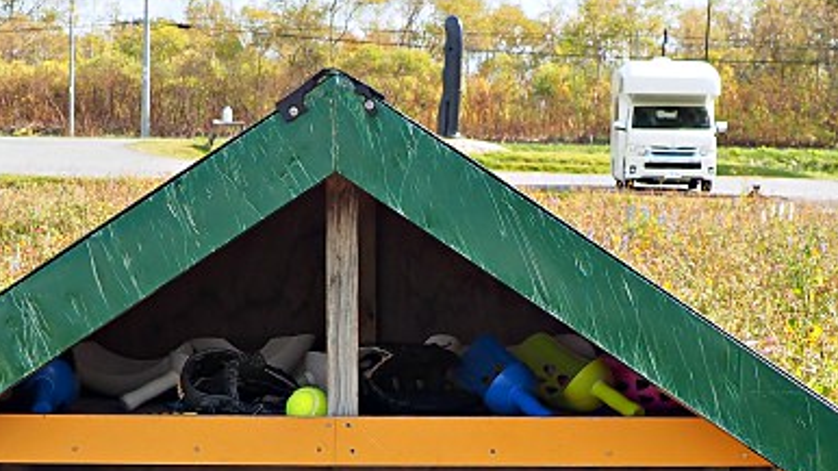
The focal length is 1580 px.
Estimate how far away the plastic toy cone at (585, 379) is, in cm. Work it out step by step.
Endpoints: (511, 349), (643, 411)
Physical size ~ 35.4 cm
Size in the image = sqrt((643 - 511)**2 + (411 - 349)**2) = 146 px
Distance from the camera = focal length * physical size / size in the image = 1580 * 35.4 / 146 = 383.1 cm
